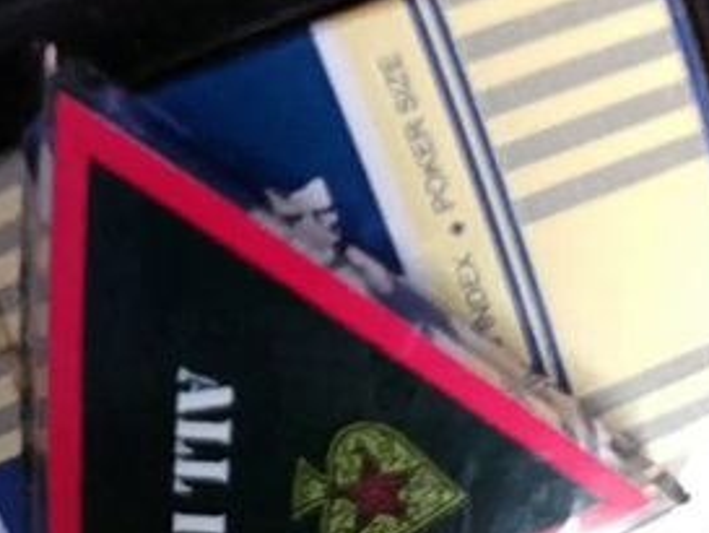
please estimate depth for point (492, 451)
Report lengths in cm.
7.2

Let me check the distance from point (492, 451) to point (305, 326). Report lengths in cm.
1.9

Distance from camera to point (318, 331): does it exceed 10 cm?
No

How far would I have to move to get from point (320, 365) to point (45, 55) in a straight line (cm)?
3.2

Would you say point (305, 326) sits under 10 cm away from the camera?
Yes

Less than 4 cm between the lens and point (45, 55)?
No

